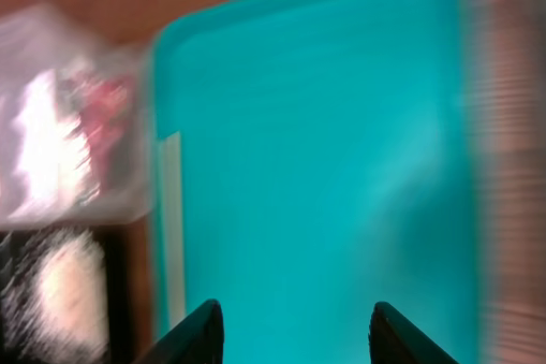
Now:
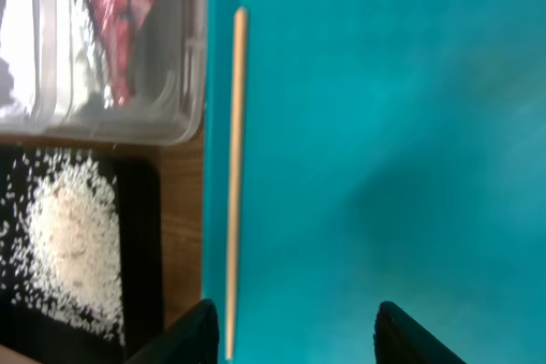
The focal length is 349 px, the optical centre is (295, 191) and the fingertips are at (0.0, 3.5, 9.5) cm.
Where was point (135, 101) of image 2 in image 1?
[112, 192]
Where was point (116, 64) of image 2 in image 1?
[100, 171]
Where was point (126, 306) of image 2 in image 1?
[109, 333]
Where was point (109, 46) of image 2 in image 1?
[95, 162]
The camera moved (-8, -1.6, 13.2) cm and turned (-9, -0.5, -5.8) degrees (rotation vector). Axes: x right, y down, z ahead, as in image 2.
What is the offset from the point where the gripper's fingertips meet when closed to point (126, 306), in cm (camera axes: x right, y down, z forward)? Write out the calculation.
Match in image 1: (109, 333)
Lens distortion: small
With the camera's turn undone = (109, 333) rotated by (9, 0.5, 5.8) degrees = (111, 254)
Shift in y = 254 - 306 = -52 px
Pixels from centre = 254 - 191 = 63 px
Depth = (focal length × move down - pixels from centre × move ahead) / shift = (349 × (-1.6) - 63 × 13.2) / (-52) = (-558.4 - 831.6) / (-52) = -1390 / (-52) = 26.7 cm
Right of the camera = (x - centre x) × depth / focal length = (126 - 295) × 26.7 / 349 = -12.9 cm
Down from the camera = (y - centre y) × depth / focal length = (306 - 191) × 26.7 / 349 = 8.8 cm
Offset = (right, down, depth) - fingertips = (-12.9, 8.8, 26.7) - (0.0, 3.5, 9.5) = (-12.9, 5.3, 17.2) cm
If I closed now, would that point be between the fingertips? no
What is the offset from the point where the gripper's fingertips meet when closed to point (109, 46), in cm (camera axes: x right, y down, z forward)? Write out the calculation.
Match in image 1: (95, 162)
Lens distortion: small
With the camera's turn undone = (95, 162) rotated by (9, 0.5, 5.8) degrees = (100, 85)
Shift in y = 85 - 46 = 39 px
Pixels from centre = 85 - 191 = -106 px
Depth = (focal length × move down - pixels from centre × move ahead) / shift = (349 × (-1.6) - (-106) × 13.2) / 39 = (-558.4 - (-1399.2)) / 39 = 840.8 / 39 = 21.6 cm
Right of the camera ≈ -11.6 cm
Down from the camera ≈ -9.1 cm
Offset = (right, down, depth) - fingertips = (-11.6, -9.1, 21.6) - (0.0, 3.5, 9.5) = (-11.6, -12.6, 12.1) cm
If I closed now, would that point be between the fingertips? no
